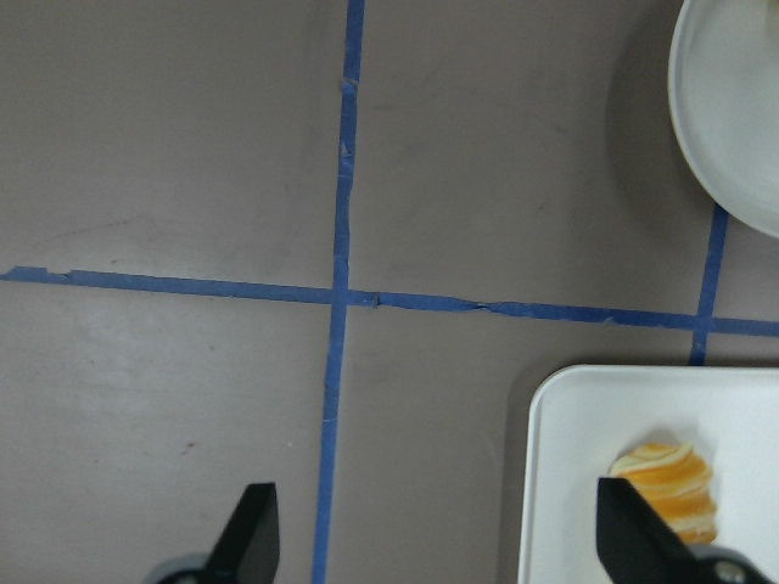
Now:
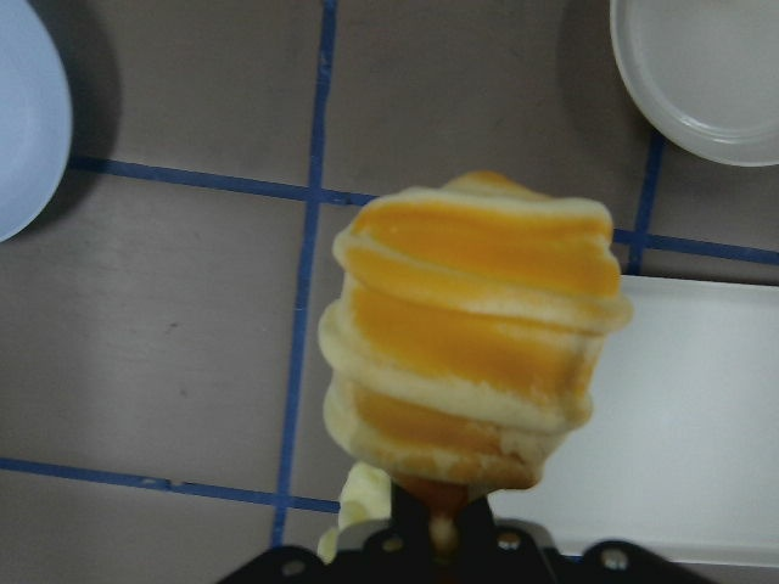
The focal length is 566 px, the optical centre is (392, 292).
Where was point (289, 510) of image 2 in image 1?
out of view
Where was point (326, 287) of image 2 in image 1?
[357, 396]
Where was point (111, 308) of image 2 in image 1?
[122, 431]
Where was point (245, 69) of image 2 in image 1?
[256, 165]
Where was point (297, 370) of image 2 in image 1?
[331, 486]
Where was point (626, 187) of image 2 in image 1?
[687, 269]
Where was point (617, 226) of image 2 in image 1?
[679, 311]
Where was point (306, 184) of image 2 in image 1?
[330, 286]
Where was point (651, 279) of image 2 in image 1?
[719, 367]
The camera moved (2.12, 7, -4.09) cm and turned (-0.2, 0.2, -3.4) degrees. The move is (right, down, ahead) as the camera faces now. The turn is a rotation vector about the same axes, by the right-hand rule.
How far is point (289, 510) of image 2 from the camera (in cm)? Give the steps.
Match in image 1: out of view, so can't triangulate
Estimated depth ≈ 44.7 cm
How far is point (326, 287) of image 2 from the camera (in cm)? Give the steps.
Match in image 1: (357, 396)
Lens distortion: small
Without the rotation = (357, 396) rotated by (0.2, -0.2, 3.4) degrees = (349, 392)
Shift in y = 392 - 287 = 105 px
Pixels from centre = 392 - 292 = 100 px
Depth = (focal length · move down - pixels from centre · move ahead) / shift = (566 · 7 - 100 · (-4.09)) / 105 = (3962 - (-409)) / 105 = 4371 / 105 = 41.6 cm
